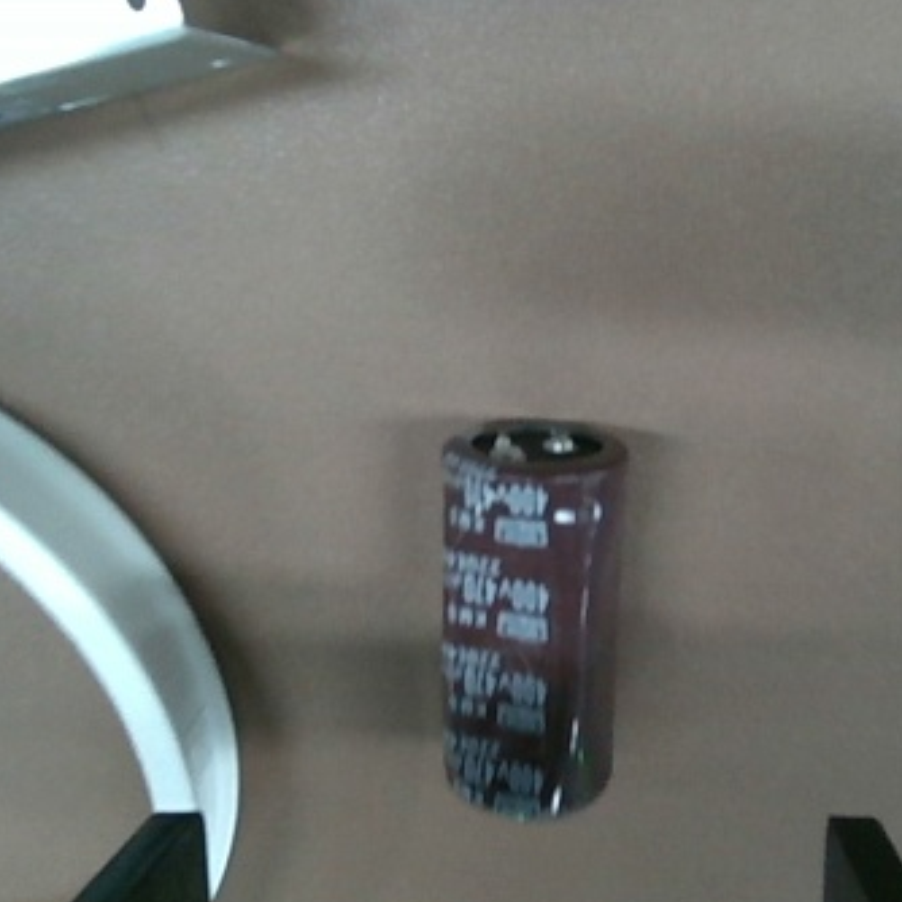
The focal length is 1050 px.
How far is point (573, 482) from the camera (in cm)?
15.7
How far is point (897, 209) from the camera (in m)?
0.17
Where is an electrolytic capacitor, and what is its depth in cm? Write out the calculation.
Position in the image: (527, 622)
Edges: (516, 816), (536, 420)
Span in the image = sqrt((536 - 516)^2 + (816 - 420)^2) = 397 px
Actual span ≈ 6.6 cm
Depth = focal length * actual span / span in the image = 1050 * 6.6 / 397 = 17.5 cm
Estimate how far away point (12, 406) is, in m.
0.18
